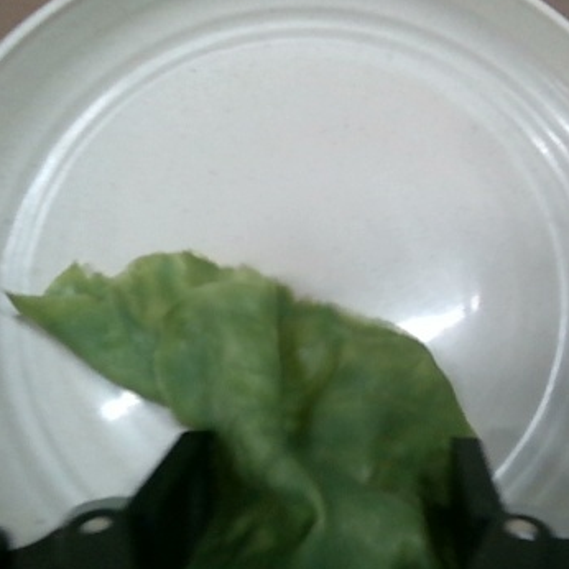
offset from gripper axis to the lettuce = Right by 2 mm, then up by 24 mm
